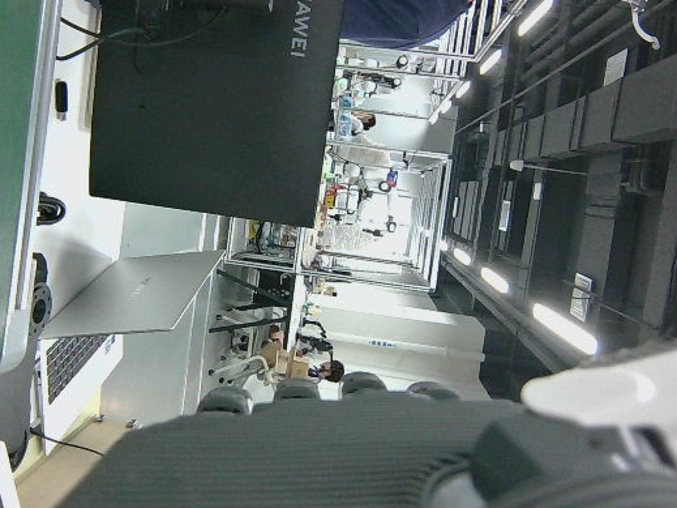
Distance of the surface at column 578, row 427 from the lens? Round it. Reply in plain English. Estimated at 8 cm.
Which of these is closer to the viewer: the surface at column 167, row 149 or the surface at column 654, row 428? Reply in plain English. Looks like the surface at column 654, row 428.
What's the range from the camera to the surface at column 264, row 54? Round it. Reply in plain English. Somewhere near 77 cm.
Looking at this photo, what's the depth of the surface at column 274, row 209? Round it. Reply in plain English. The depth is 82 cm.
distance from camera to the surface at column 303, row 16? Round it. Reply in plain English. Roughly 75 cm.
